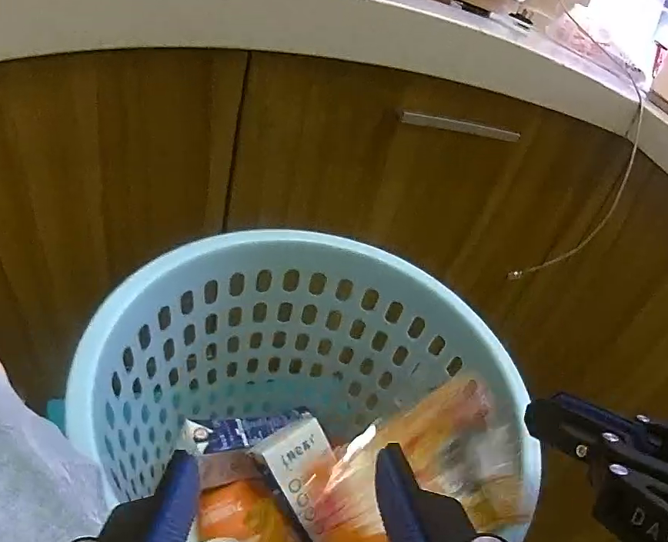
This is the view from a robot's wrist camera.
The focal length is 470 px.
For this image, determine the depth of point x=65, y=57.
=> ~244 mm
Let me know the depth of point x=359, y=402.
=> ~405 mm
What's the depth to point x=215, y=48?
=> ~287 mm
Need depth of point x=298, y=500 from the camera.
=> ~330 mm
How far does the camera sit from point x=348, y=139?
=> ~382 mm
